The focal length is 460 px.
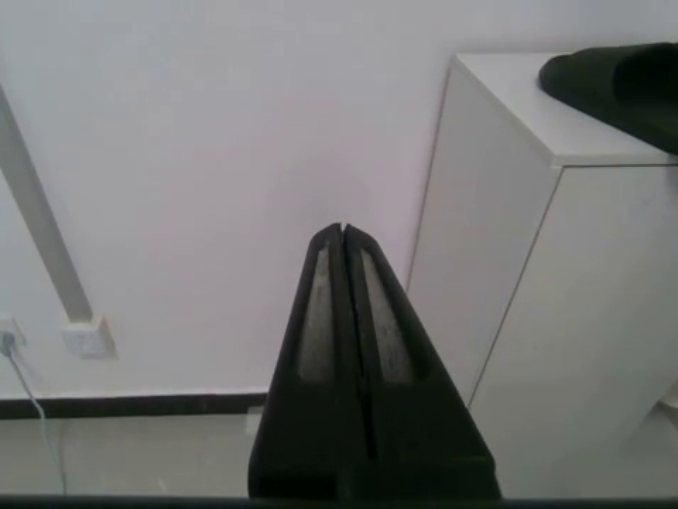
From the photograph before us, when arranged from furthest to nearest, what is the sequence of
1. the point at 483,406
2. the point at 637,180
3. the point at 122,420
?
the point at 122,420
the point at 483,406
the point at 637,180

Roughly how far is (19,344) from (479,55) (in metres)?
0.849

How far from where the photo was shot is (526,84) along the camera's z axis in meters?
0.449

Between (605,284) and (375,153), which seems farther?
(375,153)

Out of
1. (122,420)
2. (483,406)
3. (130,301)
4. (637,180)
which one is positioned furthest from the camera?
(122,420)

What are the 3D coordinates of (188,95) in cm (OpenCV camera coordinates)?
(-17.8, -18.7, 53.4)

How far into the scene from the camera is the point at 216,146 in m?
0.579

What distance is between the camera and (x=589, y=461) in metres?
0.658

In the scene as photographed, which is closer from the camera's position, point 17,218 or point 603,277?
point 603,277

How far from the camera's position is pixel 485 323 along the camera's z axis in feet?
1.522

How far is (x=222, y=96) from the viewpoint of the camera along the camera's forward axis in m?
0.540

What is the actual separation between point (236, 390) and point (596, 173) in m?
0.764

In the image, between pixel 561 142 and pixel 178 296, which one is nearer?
pixel 561 142

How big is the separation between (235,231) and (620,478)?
0.735 m

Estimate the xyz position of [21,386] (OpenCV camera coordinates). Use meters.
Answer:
(-0.615, 0.256, 0.847)

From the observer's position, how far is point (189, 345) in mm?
811

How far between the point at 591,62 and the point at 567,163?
0.427 feet

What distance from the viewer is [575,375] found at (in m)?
0.499

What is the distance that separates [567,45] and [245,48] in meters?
0.365

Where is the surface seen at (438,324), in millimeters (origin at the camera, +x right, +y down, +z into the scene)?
(125, 90, 603)

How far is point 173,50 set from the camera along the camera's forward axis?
503 millimetres

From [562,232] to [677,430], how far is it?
710mm

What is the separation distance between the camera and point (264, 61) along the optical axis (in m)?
0.522
